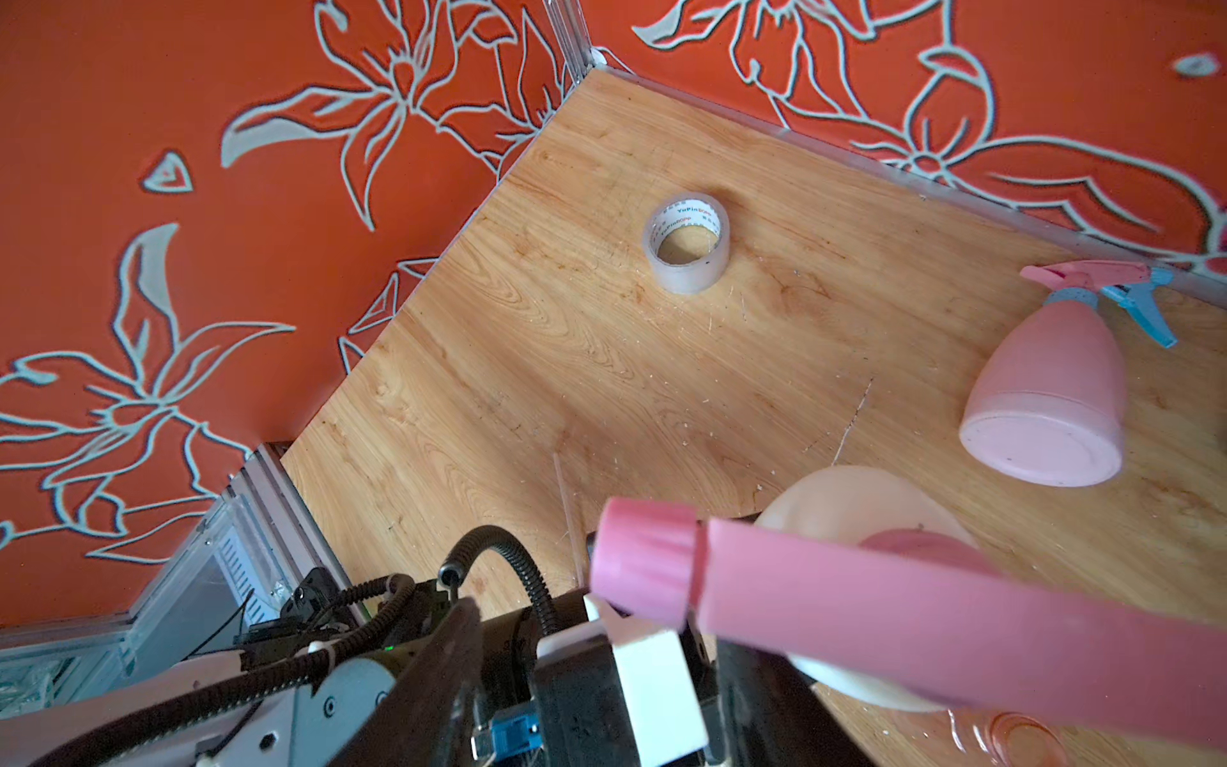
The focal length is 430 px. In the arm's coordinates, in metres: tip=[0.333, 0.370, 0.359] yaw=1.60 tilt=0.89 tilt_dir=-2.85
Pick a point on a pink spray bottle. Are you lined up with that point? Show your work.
Pink spray bottle: at (1049, 398)
Where the gripper would land, going straight down: (715, 575)
Offset right in the image ≈ 0.235 m
Offset up in the image ≈ 0.107 m
Image right, in the arm's axes = (cos(yaw), sin(yaw)) = (cos(1.60), sin(1.60)) = (-0.029, 1.000)
Image up, in the arm's axes = (-sin(yaw), cos(yaw)) = (-1.000, -0.029)
Move = offset right × image right + offset up × image up = 0.235 × (-0.029, 1.000) + 0.107 × (-1.000, -0.029) = (-0.114, 0.232) m
Goal = tip + move = (0.333, 0.370) + (-0.114, 0.232) = (0.219, 0.602) m
Length of the move = √((-0.114)² + 0.232²) = 0.258 m
Lined up (within 0.02 m)? 0.258 ≥ 0.02, so no
